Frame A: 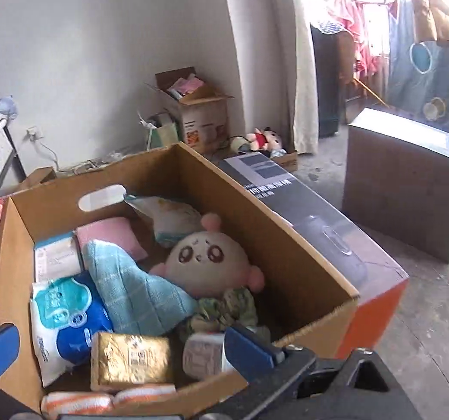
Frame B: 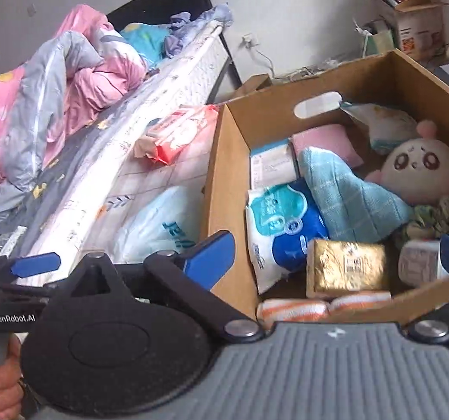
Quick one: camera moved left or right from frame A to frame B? left
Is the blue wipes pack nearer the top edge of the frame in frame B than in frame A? yes
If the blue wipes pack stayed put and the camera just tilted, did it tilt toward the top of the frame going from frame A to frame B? no
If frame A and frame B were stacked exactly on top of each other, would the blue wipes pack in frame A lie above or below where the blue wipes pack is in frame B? below
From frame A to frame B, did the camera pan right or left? left
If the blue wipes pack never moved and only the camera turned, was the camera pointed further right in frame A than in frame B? yes
